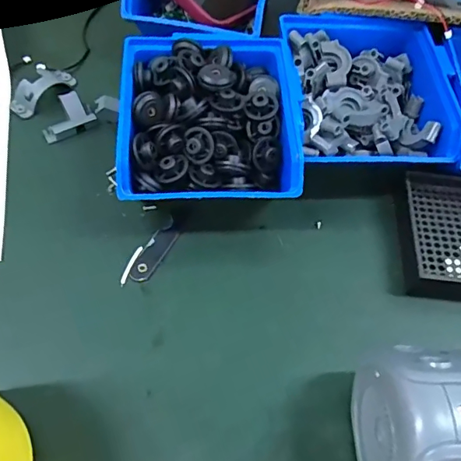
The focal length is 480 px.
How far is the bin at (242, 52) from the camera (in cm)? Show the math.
Endpoints: (117, 124), (300, 124)
Physical size ≈ 13.0 cm
Size in the image = 300 - 117 = 183 px
Distance from the camera = focal length * physical size / size in the image = 480 * 13.0 / 183 = 34.1 cm
